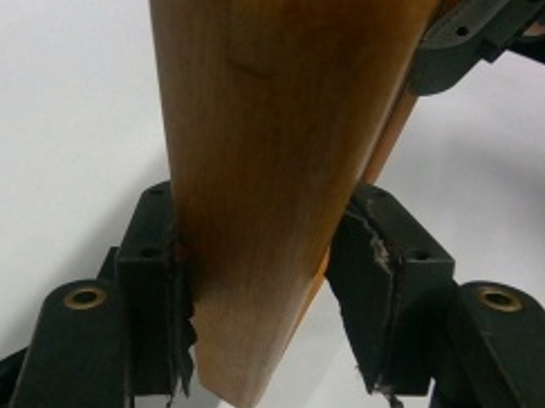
Q: Let me check the distance from the spot at 108,319 to the spot at 324,402. Report lengths in cm. Number only.
A: 17.2
Q: 16 centimetres — is the spot at 483,115 closer than that to the camera?
A: no
Q: how much behind the spot at 375,288 is the spot at 324,402
Report lengths in cm. Number only.
A: 13.7
Q: Find the real distance, not the image one, between the spot at 3,225 and the spot at 61,5. Report lengths in cm. Number only.
A: 21.5
Q: How far from the camera would you say the spot at 108,319 is, in cm? Number only.
A: 6.4
